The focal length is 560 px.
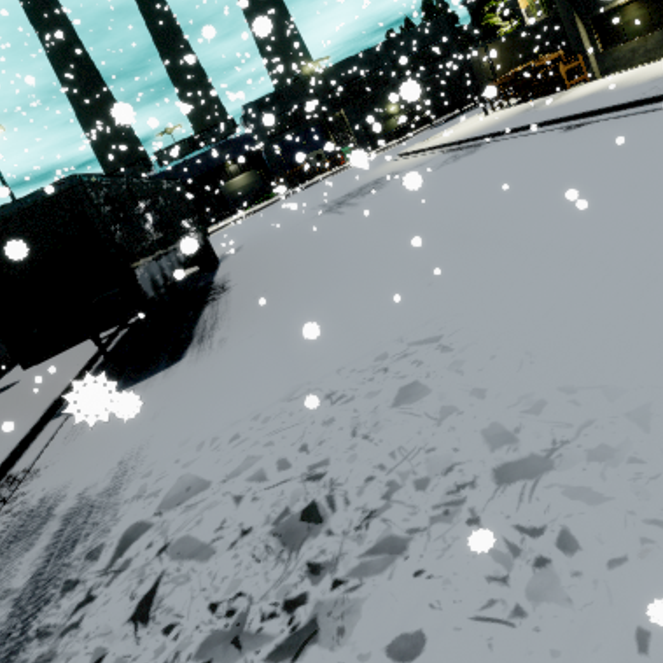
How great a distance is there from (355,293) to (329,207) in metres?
16.3

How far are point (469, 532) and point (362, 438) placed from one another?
69.2 inches

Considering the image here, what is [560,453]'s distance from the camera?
3873 millimetres

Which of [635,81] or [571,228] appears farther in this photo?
[635,81]

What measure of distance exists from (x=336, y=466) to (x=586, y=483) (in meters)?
2.15

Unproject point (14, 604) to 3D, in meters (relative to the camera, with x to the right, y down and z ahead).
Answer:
(-2.90, 2.46, 5.53)

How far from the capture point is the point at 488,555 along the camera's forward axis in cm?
343

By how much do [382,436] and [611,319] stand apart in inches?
93.3

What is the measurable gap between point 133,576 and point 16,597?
4.96 feet

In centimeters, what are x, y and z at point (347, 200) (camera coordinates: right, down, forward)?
(75, -604, 2485)

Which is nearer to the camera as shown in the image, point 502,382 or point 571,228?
point 502,382

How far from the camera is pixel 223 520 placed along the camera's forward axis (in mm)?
5147

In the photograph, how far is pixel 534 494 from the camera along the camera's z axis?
367 cm

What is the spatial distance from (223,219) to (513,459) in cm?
6384

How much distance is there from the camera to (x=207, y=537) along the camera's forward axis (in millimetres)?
4991

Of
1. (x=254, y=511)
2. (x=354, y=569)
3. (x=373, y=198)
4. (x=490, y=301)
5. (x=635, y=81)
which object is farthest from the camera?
(x=373, y=198)

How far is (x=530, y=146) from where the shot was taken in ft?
52.5

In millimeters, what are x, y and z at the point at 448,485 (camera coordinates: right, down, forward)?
(844, 1071, 4142)

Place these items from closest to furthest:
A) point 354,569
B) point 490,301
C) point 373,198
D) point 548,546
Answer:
point 548,546
point 354,569
point 490,301
point 373,198

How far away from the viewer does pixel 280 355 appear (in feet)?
28.3

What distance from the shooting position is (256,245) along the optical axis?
79.7 ft

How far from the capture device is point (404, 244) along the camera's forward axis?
462 inches

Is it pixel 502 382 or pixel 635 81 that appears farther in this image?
pixel 635 81
